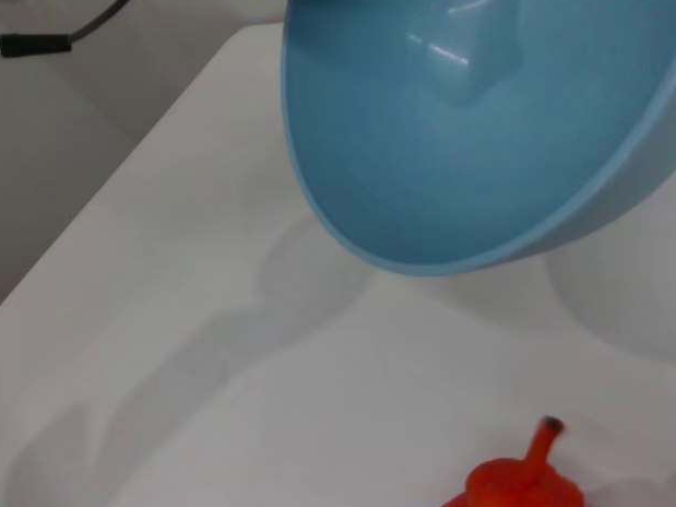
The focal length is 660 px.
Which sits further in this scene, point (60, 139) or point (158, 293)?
point (60, 139)

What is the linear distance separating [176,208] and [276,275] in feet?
0.55

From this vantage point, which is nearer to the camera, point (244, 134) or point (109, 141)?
point (244, 134)

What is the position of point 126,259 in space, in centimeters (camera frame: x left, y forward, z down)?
(17.2, 54.2, 0.5)

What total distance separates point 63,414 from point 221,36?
461 millimetres

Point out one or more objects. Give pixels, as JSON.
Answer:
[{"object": "loose cable", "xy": [50, 36]}]

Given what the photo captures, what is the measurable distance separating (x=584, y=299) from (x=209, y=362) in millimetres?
221

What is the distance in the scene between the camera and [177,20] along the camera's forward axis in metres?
0.77

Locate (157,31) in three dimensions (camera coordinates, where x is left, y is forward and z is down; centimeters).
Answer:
(21.7, 80.8, -26.8)

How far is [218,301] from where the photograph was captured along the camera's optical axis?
1.428 feet

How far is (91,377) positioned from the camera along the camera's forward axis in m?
0.46

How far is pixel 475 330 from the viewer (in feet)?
1.02

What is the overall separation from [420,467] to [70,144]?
0.98 metres

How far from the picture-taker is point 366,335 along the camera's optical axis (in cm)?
34.6

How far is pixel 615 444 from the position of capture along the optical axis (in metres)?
0.25

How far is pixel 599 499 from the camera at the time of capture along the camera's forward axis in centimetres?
24.0

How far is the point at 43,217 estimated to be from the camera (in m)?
1.13

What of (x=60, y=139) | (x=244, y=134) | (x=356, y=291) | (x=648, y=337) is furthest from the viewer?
(x=60, y=139)
